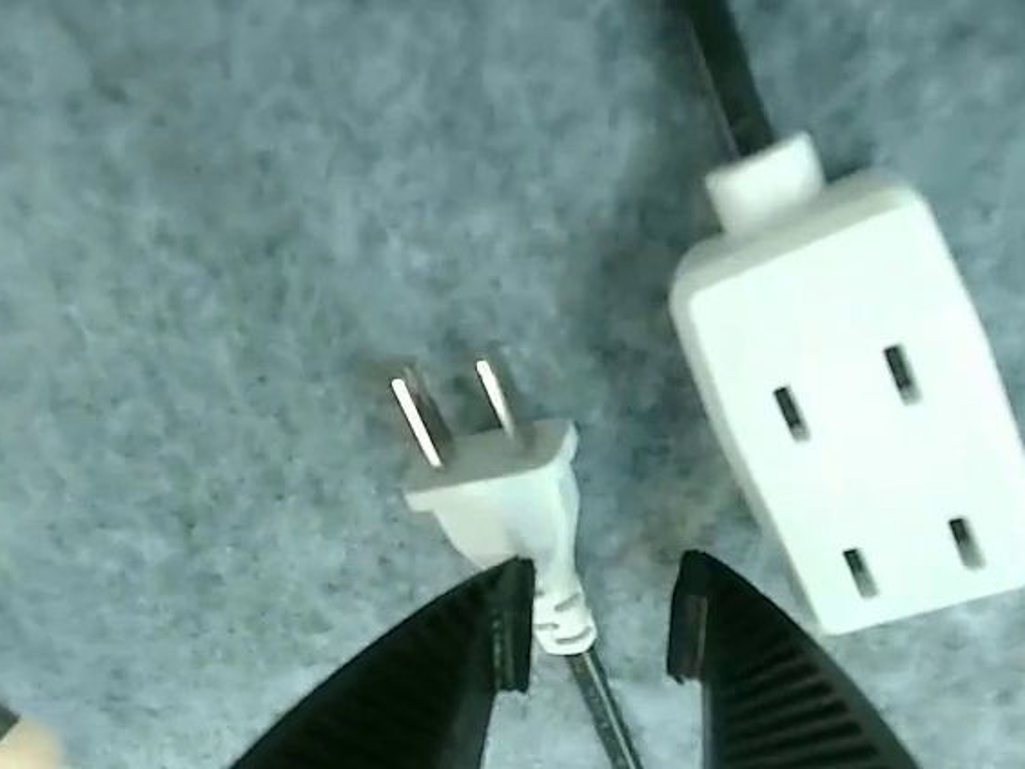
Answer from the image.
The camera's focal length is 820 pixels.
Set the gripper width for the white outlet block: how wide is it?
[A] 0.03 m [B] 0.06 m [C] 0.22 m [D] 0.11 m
A
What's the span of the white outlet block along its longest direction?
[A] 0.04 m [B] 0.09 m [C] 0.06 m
C
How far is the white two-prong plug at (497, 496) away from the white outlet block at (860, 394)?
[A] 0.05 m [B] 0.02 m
A
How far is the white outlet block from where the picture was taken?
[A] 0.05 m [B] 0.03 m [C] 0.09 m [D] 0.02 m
C
